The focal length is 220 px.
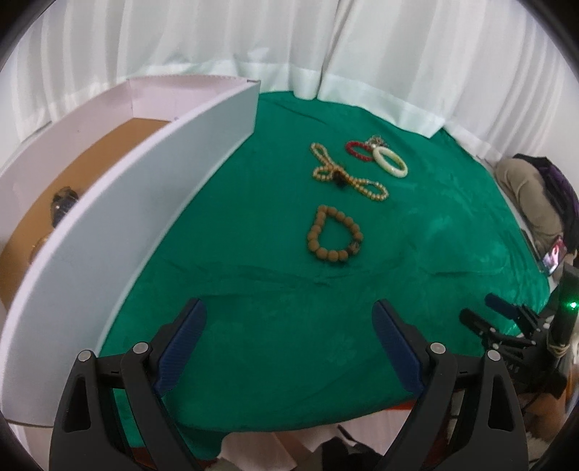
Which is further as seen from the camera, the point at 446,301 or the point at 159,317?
the point at 446,301

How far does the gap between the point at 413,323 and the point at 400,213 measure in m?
0.16

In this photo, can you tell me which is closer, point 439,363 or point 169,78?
point 439,363

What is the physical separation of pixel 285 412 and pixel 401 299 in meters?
0.15

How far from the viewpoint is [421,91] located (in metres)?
0.46

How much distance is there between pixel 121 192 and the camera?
4.81 inches

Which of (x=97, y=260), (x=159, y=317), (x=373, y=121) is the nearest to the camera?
(x=97, y=260)

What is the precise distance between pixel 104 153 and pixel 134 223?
0.27 meters

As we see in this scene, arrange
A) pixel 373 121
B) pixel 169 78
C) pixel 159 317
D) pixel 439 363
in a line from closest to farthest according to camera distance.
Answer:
pixel 439 363 → pixel 159 317 → pixel 169 78 → pixel 373 121

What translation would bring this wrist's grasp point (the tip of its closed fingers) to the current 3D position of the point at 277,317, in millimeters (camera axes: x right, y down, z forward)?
(-8, 27, 43)

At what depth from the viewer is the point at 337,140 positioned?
15.62 inches

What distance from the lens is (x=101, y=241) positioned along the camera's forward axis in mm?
114

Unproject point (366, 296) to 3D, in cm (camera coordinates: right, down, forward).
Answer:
(7.4, 5.3, 19.7)

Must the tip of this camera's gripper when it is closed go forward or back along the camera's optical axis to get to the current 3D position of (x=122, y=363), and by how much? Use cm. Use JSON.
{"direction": "back", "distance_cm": 7.7}

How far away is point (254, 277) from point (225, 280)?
0.99 inches

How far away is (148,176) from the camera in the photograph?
5.80 inches

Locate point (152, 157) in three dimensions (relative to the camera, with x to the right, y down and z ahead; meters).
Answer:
(-0.105, -0.065, 0.142)

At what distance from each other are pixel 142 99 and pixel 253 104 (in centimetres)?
25.5

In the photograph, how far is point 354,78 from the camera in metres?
0.49

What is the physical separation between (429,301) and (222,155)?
316mm

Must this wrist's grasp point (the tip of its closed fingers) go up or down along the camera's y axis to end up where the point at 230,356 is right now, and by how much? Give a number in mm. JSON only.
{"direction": "down", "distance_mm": 52}

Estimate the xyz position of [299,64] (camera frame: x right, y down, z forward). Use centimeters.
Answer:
(3.1, -46.3, 45.4)

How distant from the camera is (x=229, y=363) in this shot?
0.14m

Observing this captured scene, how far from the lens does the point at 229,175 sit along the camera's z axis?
27.6cm

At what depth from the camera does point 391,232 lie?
26.3 cm

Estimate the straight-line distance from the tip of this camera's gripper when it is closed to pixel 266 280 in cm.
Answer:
6.6
